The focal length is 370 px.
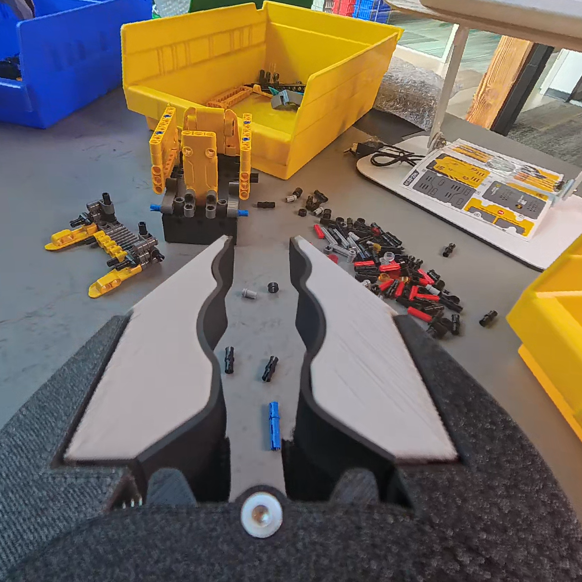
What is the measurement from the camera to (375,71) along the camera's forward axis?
0.454 metres

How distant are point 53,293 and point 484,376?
281mm

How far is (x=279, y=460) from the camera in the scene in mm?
185

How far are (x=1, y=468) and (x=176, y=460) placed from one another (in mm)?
28

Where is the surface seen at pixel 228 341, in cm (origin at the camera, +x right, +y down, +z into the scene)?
(-3.9, 3.2, 22.9)

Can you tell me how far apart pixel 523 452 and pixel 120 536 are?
6.5 centimetres

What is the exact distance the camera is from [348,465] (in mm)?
72

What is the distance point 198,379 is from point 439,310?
0.227m

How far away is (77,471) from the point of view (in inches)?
2.35

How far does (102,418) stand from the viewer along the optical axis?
67mm

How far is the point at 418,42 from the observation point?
4.086 meters

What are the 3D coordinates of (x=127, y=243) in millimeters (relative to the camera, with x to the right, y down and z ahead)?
(-123, -35, 267)

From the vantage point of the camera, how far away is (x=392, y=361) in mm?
84

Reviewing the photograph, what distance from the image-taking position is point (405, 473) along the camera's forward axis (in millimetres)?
64

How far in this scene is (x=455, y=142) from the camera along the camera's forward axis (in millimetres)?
484

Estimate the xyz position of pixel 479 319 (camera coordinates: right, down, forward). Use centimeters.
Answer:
(13.2, 2.0, 27.1)

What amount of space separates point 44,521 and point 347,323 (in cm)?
6.9

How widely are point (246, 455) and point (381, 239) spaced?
20.9 centimetres
